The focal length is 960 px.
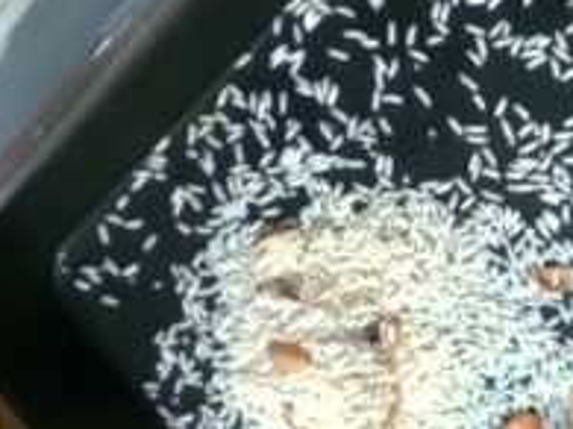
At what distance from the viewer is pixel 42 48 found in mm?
312

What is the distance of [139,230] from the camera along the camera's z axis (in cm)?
32.4

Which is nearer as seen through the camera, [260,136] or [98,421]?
[260,136]

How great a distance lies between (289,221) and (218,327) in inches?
1.73

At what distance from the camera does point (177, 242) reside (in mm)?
319

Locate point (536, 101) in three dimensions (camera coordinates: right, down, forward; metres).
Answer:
(0.073, -0.033, 0.273)

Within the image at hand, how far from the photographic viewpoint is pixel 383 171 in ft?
0.96

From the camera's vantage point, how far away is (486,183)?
0.922ft

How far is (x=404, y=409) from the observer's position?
297mm

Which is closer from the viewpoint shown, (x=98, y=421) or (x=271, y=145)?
(x=271, y=145)

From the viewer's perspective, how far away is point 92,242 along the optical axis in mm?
331

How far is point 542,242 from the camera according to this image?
27.7 cm

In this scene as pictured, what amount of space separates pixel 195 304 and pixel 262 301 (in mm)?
25

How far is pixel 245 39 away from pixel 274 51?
1.1cm

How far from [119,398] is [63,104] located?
4.00 inches

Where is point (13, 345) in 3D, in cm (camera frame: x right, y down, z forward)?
(-9.4, 4.6, 34.0)

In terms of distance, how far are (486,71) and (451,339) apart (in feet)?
0.27

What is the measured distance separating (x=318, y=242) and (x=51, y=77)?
0.341 feet

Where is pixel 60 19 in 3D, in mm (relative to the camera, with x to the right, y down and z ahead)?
(-71, -62, 308)

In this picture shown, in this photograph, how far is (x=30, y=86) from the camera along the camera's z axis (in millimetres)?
319
